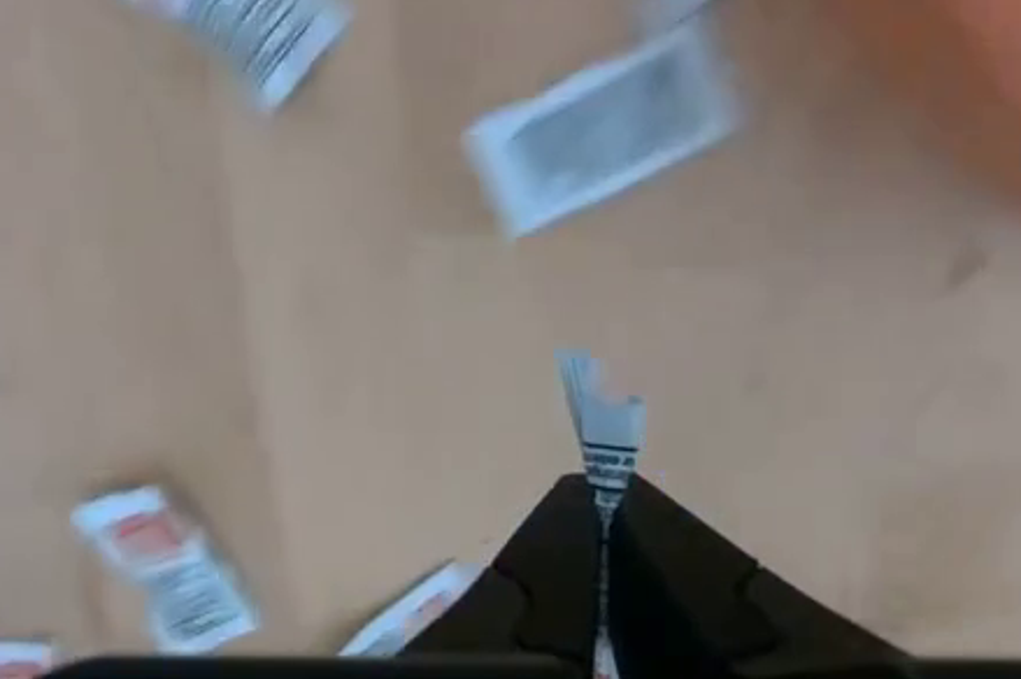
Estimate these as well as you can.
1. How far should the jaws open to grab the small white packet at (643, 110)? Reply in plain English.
The width of the small white packet at (643, 110) is 3.1 cm.
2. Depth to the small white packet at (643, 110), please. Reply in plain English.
Relative to the camera, the small white packet at (643, 110) sits at a depth of 18.9 cm.
